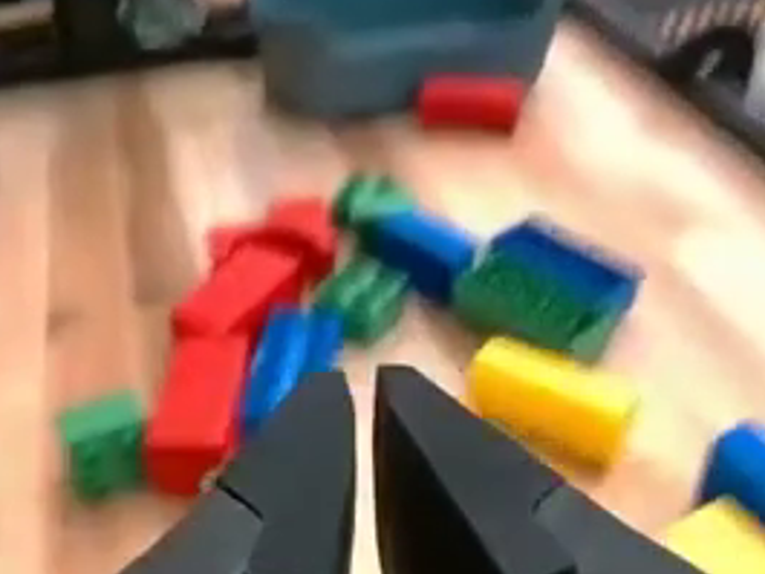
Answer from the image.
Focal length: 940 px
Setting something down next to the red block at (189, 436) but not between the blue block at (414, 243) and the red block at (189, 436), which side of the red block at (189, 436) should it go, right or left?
Left.
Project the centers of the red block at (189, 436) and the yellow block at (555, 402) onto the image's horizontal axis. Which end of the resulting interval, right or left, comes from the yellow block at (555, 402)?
Right.
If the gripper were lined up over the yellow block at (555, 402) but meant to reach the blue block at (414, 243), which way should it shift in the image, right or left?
Left.
